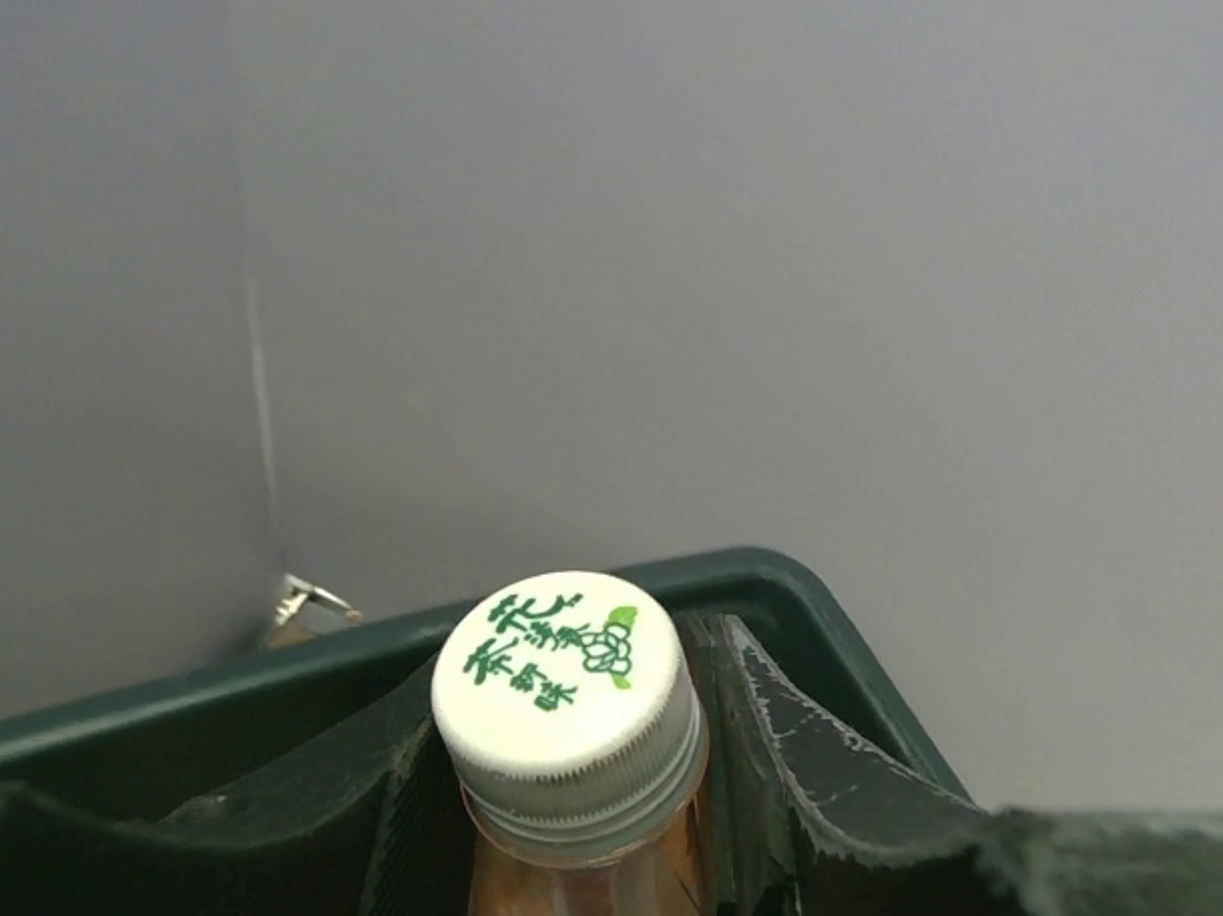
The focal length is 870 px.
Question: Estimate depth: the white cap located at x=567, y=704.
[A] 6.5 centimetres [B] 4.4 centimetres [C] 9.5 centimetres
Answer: [C] 9.5 centimetres

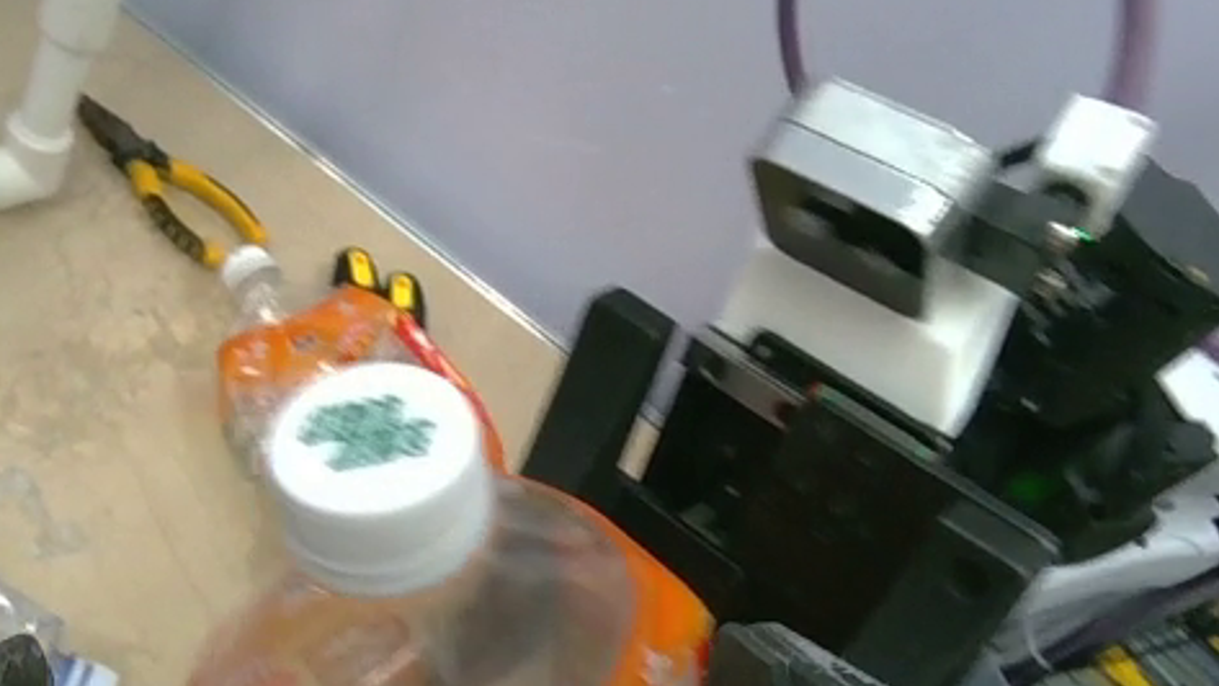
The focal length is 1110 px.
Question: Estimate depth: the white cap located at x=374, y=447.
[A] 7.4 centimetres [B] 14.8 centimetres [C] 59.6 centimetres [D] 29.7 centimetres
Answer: [B] 14.8 centimetres

